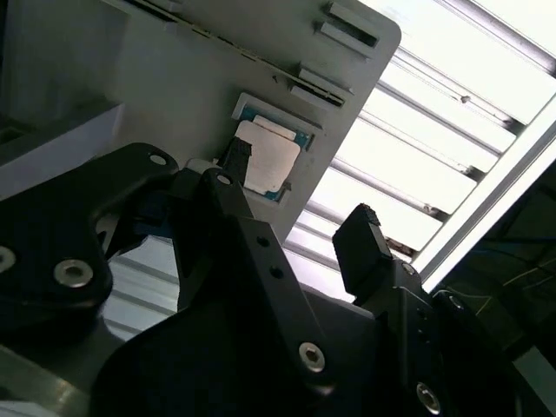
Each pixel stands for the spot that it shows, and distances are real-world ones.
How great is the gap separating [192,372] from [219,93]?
19.1cm

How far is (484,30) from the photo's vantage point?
210 millimetres

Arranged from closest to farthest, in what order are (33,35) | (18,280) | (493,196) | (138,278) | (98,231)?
(18,280)
(98,231)
(33,35)
(493,196)
(138,278)

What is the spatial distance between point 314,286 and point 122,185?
0.783 ft

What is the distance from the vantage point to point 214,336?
0.069m

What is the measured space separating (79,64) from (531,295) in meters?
1.634

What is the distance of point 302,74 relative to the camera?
19.3 centimetres

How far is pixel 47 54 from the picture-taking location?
211 millimetres

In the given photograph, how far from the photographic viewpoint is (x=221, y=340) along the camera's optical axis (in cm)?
6.9

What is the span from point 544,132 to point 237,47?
0.216m

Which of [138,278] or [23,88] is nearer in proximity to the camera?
[23,88]

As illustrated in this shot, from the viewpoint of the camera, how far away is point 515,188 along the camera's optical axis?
25.5cm

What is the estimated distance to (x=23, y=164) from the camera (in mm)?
141

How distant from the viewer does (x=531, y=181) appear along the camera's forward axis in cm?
25.2

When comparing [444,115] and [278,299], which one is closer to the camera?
[278,299]

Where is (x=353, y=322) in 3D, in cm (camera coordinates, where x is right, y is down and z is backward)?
(2.0, 3.0, -8.8)

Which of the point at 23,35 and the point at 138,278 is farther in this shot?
the point at 138,278

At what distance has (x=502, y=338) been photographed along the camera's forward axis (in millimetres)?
1449

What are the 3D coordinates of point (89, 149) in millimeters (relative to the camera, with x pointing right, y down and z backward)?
(-112, -33, -203)

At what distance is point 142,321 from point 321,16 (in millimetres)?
297

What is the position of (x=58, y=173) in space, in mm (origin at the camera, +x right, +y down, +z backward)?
(-111, -17, -174)

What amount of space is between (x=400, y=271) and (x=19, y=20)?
0.251 meters

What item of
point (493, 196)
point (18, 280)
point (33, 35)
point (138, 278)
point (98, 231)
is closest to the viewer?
point (18, 280)
